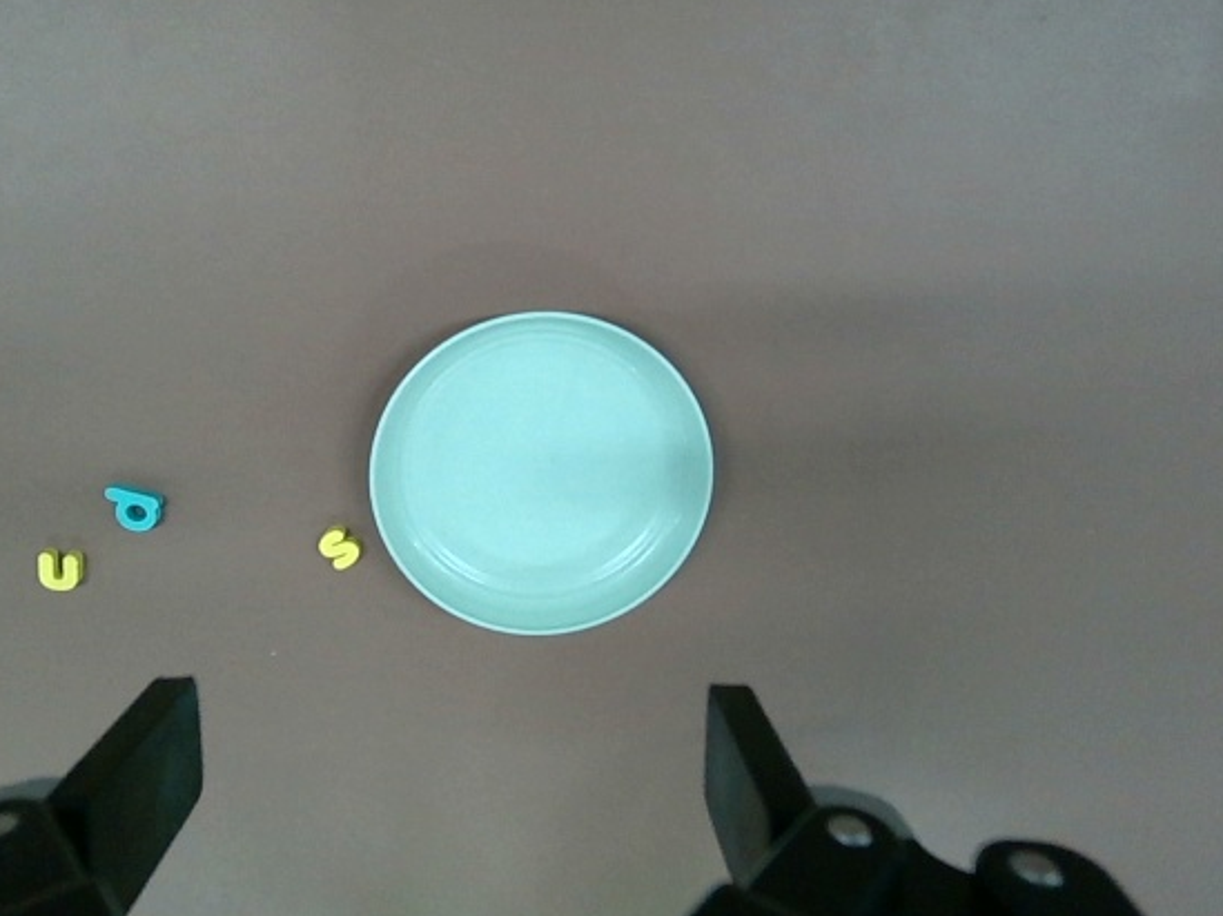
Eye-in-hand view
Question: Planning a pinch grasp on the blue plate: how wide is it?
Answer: 7.8 inches

